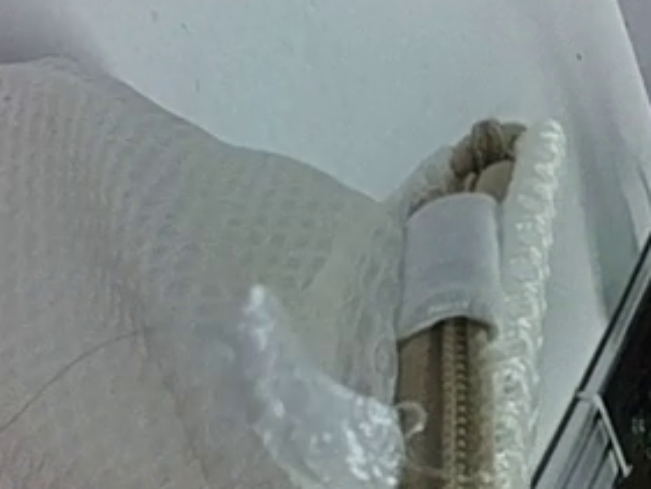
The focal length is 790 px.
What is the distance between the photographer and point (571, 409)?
46.2cm

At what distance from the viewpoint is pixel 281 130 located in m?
0.302

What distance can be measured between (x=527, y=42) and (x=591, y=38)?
0.312ft

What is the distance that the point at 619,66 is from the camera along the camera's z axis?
1.741ft

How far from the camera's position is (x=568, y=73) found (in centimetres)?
47.2

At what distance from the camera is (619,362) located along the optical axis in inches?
19.17

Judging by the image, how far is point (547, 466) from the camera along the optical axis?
43.1 centimetres

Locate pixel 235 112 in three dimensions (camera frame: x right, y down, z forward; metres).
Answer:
(-0.033, -0.048, 0.285)

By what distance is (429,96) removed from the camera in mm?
368

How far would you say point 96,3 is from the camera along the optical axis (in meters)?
0.243

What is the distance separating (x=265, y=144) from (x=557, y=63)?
0.802ft

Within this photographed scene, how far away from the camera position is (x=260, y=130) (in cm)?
29.4

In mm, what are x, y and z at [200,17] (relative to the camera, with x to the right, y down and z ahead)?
(-46, -80, 274)

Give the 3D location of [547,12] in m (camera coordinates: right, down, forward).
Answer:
(0.134, -0.141, 0.455)
